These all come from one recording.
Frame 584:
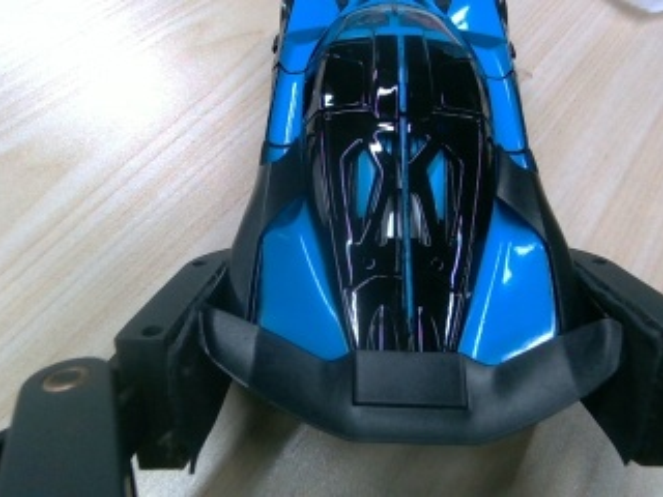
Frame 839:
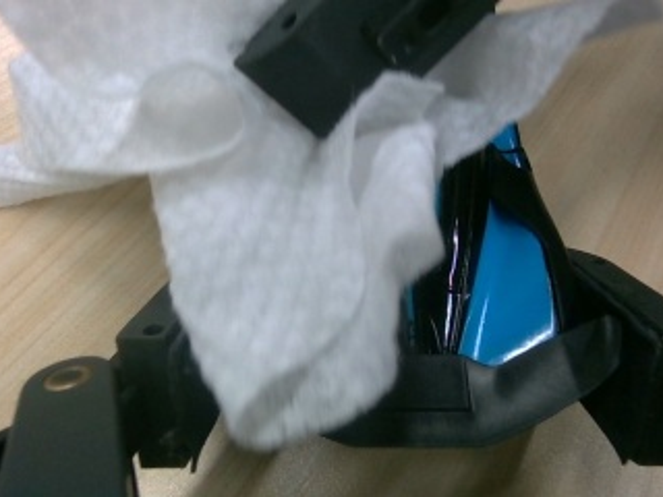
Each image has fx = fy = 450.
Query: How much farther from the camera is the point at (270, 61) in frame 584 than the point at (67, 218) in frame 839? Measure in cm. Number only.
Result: 3.1
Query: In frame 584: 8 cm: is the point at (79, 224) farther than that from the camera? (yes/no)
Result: yes
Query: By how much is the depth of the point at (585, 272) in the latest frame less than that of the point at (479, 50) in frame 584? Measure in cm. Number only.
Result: 2.3
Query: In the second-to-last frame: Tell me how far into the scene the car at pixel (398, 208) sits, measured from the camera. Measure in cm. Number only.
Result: 7.6
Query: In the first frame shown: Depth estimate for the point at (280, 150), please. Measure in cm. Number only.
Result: 8.8
